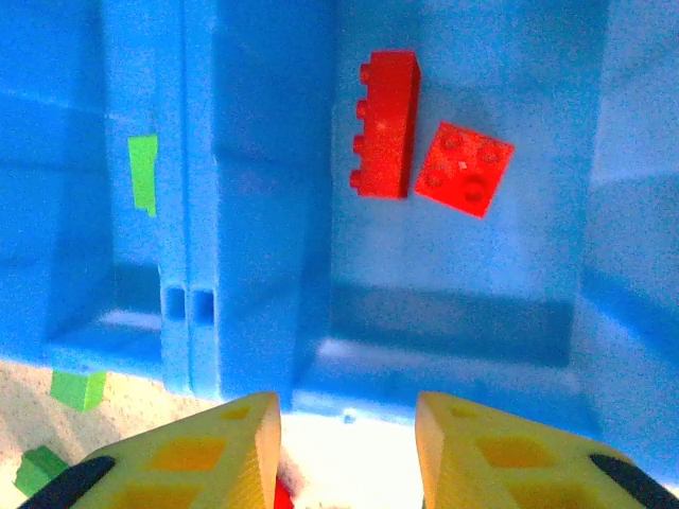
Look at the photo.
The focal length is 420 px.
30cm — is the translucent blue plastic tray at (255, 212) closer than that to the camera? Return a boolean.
true

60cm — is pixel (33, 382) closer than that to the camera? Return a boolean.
true

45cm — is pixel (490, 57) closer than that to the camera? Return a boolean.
true

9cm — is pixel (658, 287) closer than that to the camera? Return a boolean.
false

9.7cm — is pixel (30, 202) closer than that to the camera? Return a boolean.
false

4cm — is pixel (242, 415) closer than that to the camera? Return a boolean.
false

